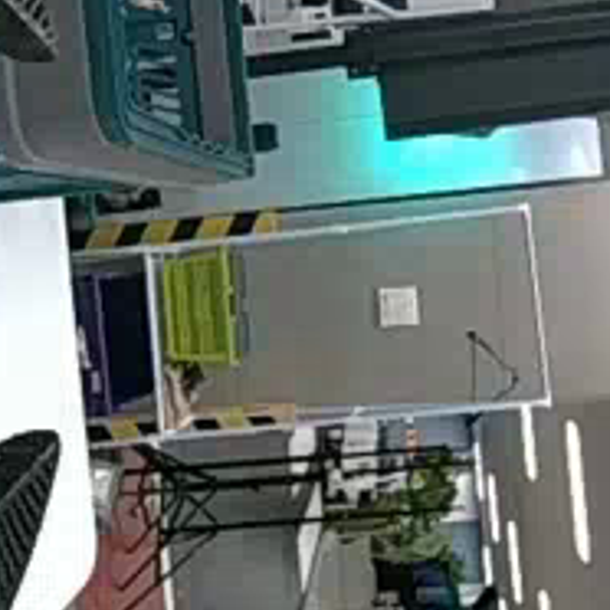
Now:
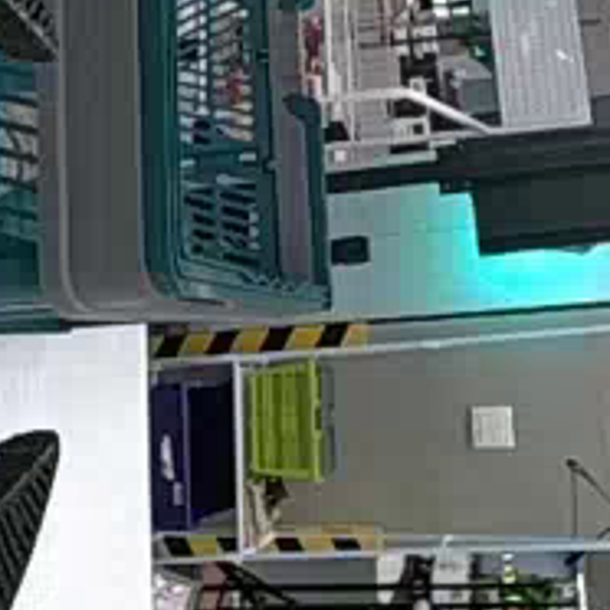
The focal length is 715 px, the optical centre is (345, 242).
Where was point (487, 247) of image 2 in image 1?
[395, 132]
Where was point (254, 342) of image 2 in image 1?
[163, 234]
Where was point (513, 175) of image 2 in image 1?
[421, 58]
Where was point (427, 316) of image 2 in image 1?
[336, 203]
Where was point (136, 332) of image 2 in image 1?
[56, 209]
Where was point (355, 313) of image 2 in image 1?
[265, 202]
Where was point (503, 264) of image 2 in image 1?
[409, 150]
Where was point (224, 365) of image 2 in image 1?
[135, 257]
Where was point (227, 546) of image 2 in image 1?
[147, 429]
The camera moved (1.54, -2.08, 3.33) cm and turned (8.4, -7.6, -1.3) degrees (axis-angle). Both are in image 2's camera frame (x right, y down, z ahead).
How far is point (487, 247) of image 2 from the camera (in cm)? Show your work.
In image 1: (395, 132)
Lens distortion: small
Without the rotation = (395, 132) rotated by (-8.4, 7.6, 1.3) degrees = (492, 239)
Disparity in y = 239 - 247 = -8 px, too small to triangulate
Estimated depth ~ 165.9 cm
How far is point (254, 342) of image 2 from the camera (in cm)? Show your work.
In image 1: (163, 234)
Lens distortion: small
Without the rotation = (163, 234) rotated by (-8.4, 7.6, 1.3) degrees = (259, 335)
Disparity in y = 335 - 342 = -7 px, too small to triangulate
Estimated depth ~ 239.7 cm
